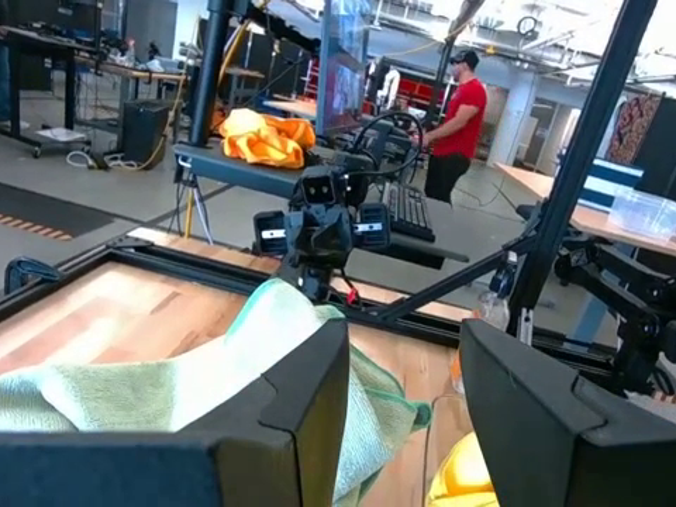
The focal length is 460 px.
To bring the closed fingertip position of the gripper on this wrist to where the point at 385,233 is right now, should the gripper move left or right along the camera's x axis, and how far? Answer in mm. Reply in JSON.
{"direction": "right", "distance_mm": 48}

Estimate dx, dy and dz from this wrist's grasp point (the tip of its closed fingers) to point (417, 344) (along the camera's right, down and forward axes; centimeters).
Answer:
(12.5, 14.0, 69.1)

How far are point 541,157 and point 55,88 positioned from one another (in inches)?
209.76

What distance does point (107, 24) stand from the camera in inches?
181.79

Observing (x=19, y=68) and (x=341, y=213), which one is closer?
(x=341, y=213)

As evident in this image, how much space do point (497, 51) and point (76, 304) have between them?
5.724 meters

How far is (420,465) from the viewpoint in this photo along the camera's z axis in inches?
20.93

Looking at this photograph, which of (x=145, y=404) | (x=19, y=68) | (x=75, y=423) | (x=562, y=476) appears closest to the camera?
(x=562, y=476)

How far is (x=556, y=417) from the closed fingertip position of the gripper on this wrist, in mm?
50

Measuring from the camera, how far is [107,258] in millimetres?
833

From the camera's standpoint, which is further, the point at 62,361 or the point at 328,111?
the point at 328,111

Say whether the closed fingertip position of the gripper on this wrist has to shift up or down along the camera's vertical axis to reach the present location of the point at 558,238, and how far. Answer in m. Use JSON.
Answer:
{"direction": "up", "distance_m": 0.044}

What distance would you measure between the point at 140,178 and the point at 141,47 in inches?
71.49

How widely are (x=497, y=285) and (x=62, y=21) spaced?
485.8 cm

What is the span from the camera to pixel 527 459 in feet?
0.230

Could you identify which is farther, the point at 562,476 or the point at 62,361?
the point at 62,361

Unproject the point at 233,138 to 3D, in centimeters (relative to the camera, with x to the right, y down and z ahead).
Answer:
(-26.3, -29.1, 117.6)

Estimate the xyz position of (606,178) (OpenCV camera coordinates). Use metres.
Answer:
(1.597, -0.448, 2.611)

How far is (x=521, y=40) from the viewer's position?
17.269ft

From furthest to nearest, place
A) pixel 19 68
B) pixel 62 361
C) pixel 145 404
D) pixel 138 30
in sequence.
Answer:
1. pixel 138 30
2. pixel 19 68
3. pixel 62 361
4. pixel 145 404

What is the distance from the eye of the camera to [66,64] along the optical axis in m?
4.383

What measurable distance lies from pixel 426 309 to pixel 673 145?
3.488 metres

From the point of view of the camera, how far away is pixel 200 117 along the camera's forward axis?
3.913 ft

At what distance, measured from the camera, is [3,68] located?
419.5cm

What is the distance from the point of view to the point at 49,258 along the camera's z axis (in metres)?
2.642

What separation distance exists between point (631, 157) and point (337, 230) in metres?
3.979

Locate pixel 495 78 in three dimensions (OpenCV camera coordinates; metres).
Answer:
(1.902, -2.118, 5.408)
